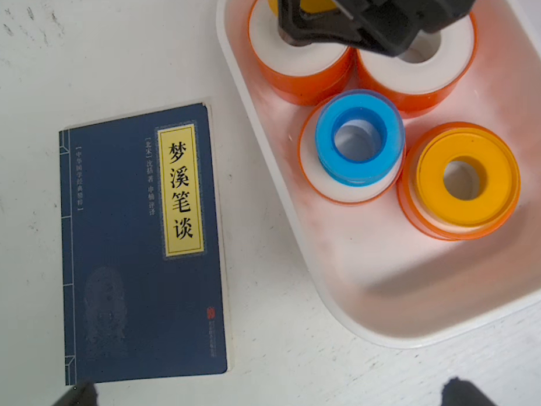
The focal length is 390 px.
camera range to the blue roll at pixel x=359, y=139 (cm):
25.3
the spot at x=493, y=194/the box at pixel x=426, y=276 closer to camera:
spot at x=493, y=194
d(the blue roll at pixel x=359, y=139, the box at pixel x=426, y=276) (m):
0.098
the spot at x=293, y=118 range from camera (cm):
28.8
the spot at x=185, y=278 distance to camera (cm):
28.9
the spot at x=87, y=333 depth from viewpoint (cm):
30.1
